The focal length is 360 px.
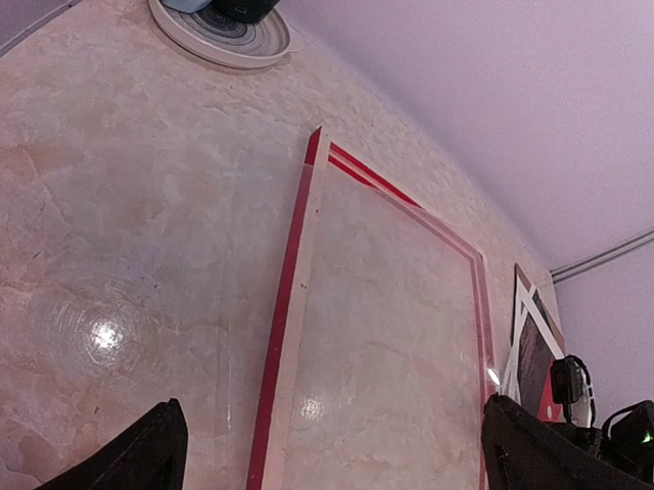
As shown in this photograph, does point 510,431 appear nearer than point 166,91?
Yes

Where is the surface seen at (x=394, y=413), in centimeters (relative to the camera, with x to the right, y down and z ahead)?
(6.3, 15.8, 30.9)

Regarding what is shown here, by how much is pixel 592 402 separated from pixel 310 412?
13.03 inches

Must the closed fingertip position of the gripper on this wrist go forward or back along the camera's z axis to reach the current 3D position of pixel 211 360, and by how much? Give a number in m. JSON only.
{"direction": "forward", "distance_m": 0.130}

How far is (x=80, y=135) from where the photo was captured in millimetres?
214

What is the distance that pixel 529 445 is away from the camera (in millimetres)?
66

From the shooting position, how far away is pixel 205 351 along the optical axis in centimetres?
22.5

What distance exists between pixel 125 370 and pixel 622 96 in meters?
0.798

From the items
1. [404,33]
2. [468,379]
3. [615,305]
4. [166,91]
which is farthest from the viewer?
[615,305]

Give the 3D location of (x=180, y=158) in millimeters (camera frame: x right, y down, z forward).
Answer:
(-118, -70, 268)

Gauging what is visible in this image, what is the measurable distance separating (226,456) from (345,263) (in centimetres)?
20.5

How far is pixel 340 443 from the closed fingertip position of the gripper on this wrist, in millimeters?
199

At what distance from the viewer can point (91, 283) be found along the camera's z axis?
0.624 ft

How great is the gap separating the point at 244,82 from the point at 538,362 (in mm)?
668

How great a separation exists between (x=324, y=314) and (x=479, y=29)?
1.585 feet

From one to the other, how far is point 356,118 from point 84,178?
35.7cm

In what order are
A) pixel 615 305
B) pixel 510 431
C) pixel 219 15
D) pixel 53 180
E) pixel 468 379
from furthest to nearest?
pixel 615 305
pixel 468 379
pixel 219 15
pixel 53 180
pixel 510 431

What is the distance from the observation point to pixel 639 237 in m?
0.727

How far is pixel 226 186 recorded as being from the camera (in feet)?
0.943

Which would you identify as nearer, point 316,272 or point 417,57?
point 316,272

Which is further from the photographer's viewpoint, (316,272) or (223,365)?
(316,272)

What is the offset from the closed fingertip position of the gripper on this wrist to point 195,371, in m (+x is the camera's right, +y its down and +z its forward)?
(-0.087, 0.031, 0.120)

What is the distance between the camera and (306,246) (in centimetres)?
29.5

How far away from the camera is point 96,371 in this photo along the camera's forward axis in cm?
17.2

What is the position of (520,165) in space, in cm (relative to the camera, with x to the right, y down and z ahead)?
(39.1, -16.2, 65.0)

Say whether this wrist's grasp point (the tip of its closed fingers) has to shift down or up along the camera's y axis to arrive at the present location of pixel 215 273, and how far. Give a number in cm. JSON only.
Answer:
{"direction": "up", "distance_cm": 3.1}

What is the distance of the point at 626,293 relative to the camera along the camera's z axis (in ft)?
2.356
